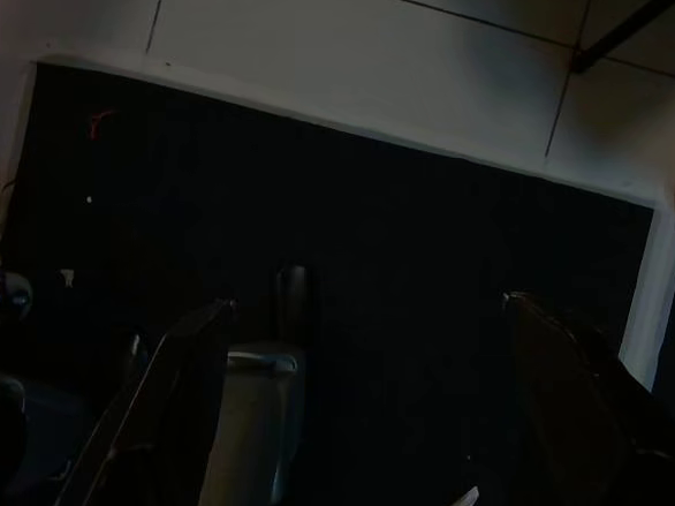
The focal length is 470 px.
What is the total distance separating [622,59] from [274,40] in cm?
49.2

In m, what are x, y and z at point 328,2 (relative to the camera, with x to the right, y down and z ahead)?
(-0.013, -0.361, 0.667)

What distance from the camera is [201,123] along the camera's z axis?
0.644 m

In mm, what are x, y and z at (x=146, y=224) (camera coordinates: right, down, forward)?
(-262, -40, 638)

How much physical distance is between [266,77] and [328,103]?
0.312 ft

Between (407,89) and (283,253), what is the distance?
289 mm

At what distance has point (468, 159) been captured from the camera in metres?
0.662

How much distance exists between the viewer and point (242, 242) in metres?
0.646

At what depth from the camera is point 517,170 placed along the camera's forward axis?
2.171 feet

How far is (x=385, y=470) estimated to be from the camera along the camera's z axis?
652 millimetres

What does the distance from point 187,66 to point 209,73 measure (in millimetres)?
32

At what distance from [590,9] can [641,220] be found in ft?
1.017

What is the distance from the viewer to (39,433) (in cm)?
33.9

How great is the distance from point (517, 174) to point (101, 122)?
58.4 cm

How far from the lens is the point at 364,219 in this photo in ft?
2.140

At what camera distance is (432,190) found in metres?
0.656

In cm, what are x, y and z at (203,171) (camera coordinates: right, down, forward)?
(-18.6, -11.4, 64.4)

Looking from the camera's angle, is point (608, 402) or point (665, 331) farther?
point (665, 331)

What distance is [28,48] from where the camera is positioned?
2.101 feet

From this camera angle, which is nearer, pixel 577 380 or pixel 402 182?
pixel 577 380

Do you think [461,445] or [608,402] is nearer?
[608,402]
